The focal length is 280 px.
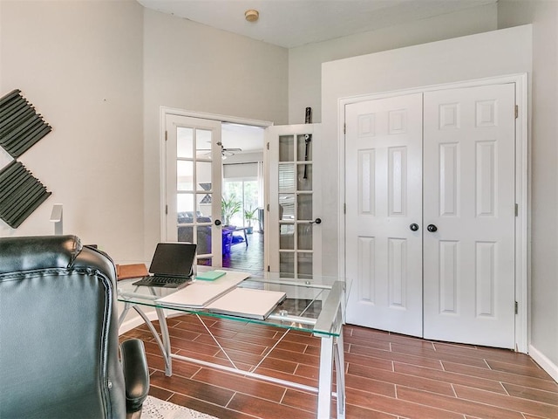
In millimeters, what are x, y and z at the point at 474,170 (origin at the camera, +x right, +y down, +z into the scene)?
(1590, -315, 2262)

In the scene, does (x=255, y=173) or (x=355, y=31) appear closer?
(x=355, y=31)

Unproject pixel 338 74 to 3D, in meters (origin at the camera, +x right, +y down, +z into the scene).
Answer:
(0.57, -1.29, 2.66)

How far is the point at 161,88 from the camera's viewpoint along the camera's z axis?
2.82 meters

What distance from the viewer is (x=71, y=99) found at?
216 cm

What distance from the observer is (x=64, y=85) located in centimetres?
212

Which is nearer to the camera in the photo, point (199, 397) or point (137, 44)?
point (199, 397)

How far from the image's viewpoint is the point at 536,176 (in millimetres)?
2059

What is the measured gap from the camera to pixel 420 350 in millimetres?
2211

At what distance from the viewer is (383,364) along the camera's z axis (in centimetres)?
201

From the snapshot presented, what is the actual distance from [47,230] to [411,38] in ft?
12.3

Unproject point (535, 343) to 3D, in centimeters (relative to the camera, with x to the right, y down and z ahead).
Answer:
(191, 100, 207)

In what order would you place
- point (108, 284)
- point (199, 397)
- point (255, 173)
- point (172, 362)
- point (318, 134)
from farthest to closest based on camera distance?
1. point (255, 173)
2. point (318, 134)
3. point (172, 362)
4. point (199, 397)
5. point (108, 284)

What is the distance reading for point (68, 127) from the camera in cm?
215

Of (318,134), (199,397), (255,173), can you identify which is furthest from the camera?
(255,173)

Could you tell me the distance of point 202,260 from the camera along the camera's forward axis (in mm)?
3100

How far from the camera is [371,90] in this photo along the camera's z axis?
8.33ft

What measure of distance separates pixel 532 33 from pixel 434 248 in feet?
5.82

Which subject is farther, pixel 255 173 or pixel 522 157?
pixel 255 173

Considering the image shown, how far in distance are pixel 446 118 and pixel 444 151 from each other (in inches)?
10.8

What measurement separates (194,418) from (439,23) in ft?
12.8

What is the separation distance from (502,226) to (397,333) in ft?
4.08

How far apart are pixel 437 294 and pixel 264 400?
1.65 m
